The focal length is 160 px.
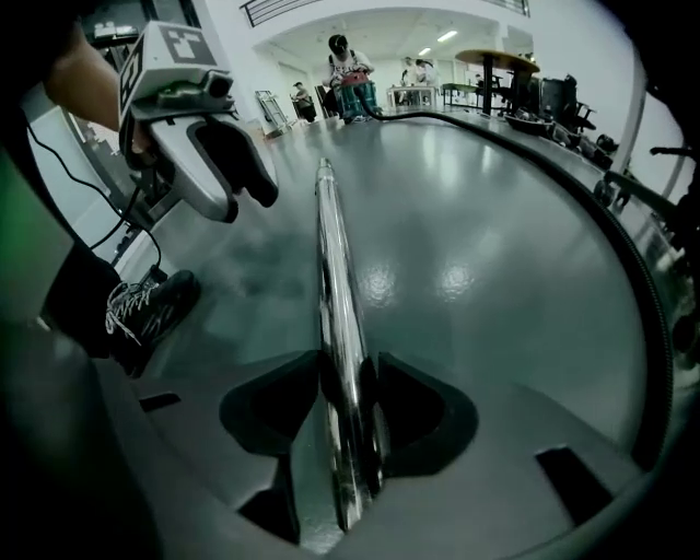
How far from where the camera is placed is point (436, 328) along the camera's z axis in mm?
140

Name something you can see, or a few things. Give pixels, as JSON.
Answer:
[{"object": "shiny metal tube", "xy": [334, 275]}]

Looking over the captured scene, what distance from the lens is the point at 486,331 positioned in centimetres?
12.4
